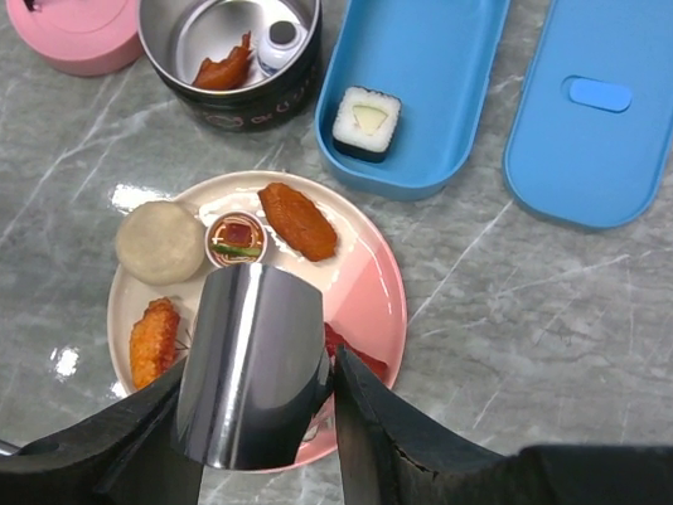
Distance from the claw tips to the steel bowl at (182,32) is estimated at 31.2 cm.
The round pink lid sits 34.4 cm from the gripper's fingertips.
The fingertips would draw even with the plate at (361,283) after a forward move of 14.7 cm.
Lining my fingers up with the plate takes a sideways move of 5.3 cm right.
